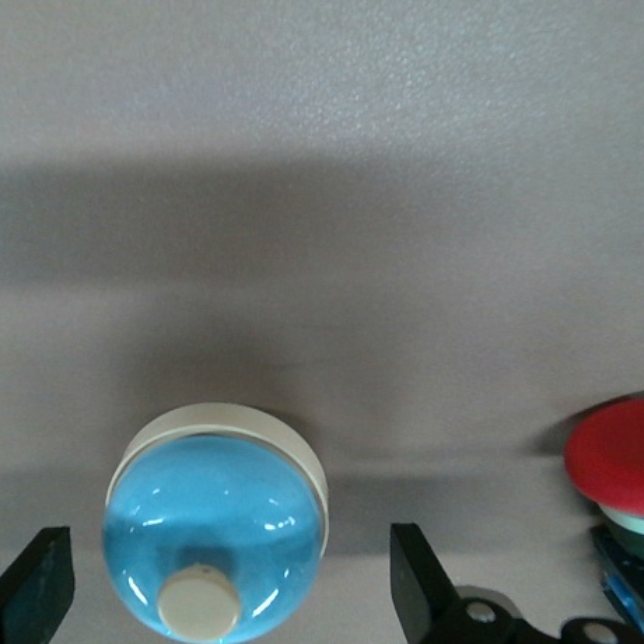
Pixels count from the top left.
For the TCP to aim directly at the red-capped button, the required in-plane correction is 0.101 meters right and 0.035 meters up.
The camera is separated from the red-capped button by 0.131 meters.
